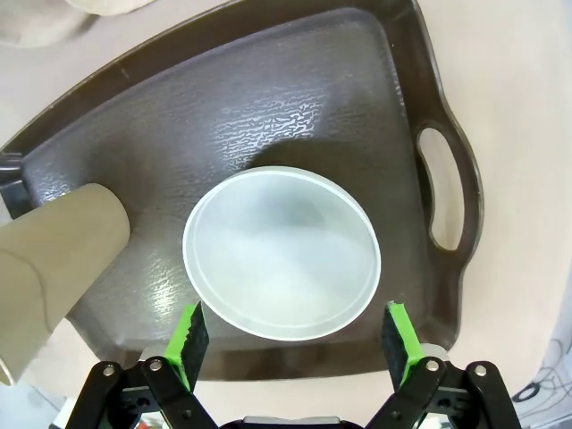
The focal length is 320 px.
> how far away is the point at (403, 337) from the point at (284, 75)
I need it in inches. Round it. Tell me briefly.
6 inches
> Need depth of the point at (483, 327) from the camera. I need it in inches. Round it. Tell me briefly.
10 inches or so.
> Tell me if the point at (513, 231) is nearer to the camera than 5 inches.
No.
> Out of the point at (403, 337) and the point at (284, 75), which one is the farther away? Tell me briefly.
My answer is the point at (284, 75).
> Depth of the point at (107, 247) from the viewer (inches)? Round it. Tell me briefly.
That's 9 inches.
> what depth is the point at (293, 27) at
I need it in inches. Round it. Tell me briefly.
Approximately 7 inches.
